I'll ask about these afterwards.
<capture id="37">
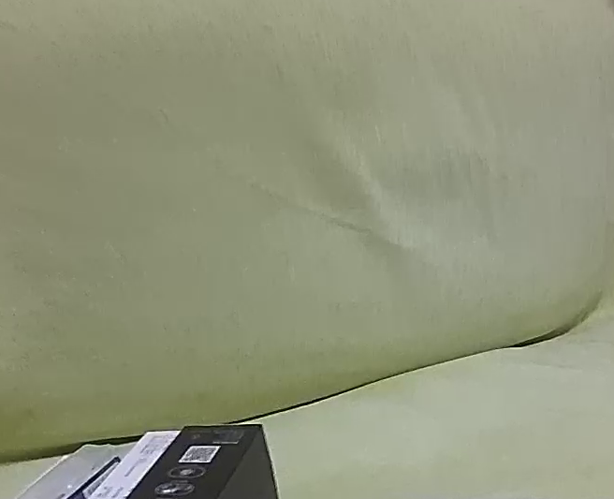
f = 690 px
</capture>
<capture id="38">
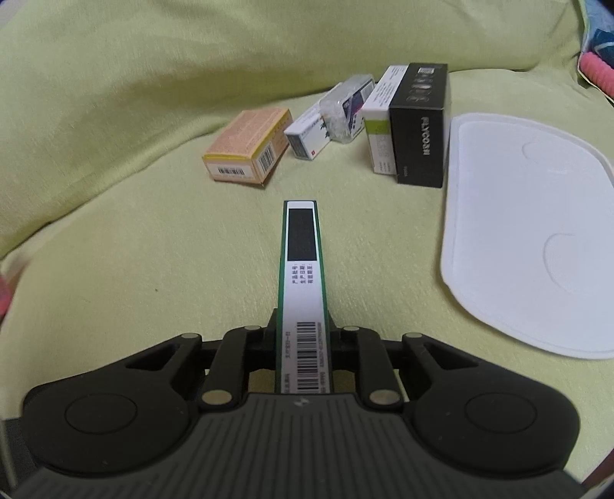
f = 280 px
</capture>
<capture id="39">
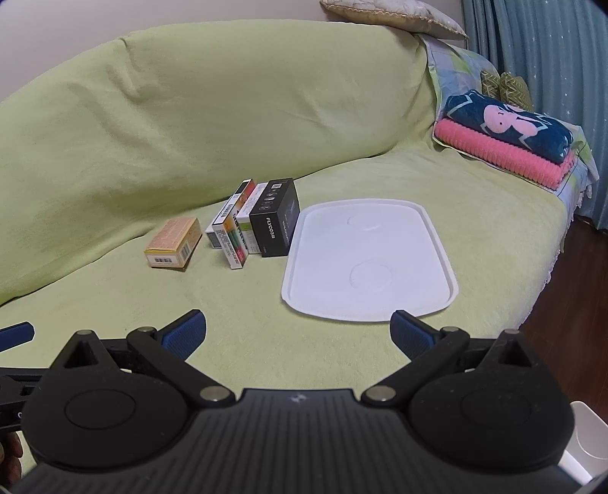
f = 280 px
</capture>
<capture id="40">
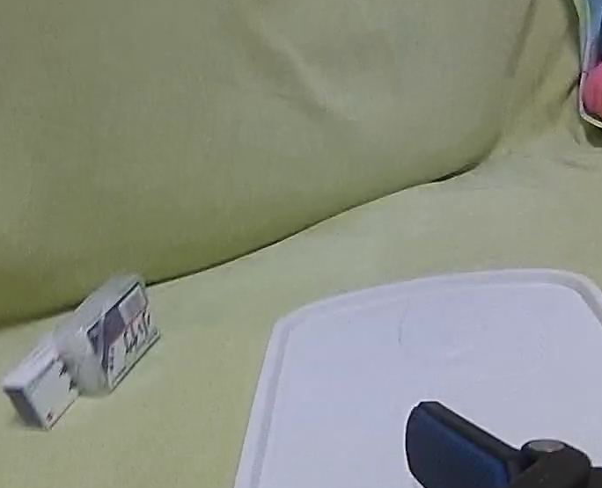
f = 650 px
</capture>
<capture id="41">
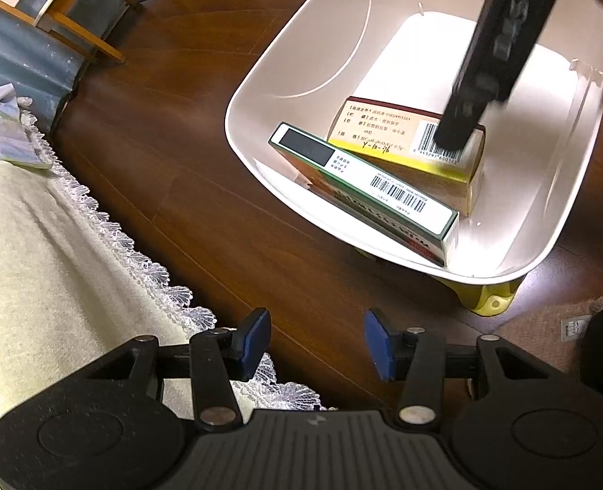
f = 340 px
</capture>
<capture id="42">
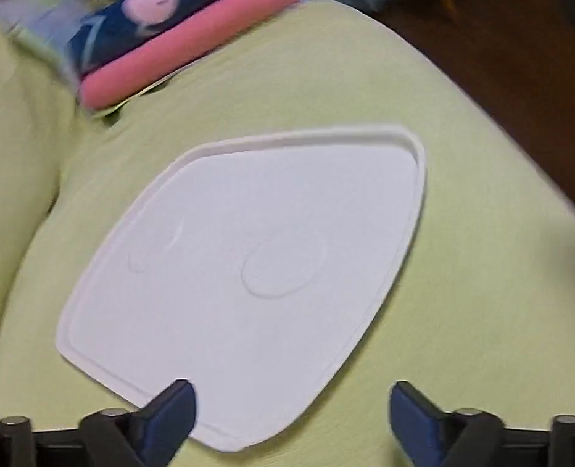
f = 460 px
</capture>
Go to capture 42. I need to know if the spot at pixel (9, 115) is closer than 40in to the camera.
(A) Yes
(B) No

A

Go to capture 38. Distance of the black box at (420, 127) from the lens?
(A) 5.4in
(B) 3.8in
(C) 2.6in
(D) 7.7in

D

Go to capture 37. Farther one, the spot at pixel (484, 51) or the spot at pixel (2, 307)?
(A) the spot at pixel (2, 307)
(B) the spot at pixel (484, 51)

B

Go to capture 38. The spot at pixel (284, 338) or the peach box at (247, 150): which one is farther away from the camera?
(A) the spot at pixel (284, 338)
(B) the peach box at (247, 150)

B

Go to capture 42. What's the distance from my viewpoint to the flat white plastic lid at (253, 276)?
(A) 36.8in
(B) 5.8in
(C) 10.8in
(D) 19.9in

C

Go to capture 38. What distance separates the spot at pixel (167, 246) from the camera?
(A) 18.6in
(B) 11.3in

B

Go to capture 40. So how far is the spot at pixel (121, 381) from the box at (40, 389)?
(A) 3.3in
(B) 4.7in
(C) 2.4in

C

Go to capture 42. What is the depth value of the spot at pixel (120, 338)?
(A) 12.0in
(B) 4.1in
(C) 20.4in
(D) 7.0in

A

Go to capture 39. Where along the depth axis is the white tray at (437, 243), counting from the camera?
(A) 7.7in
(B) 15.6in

B

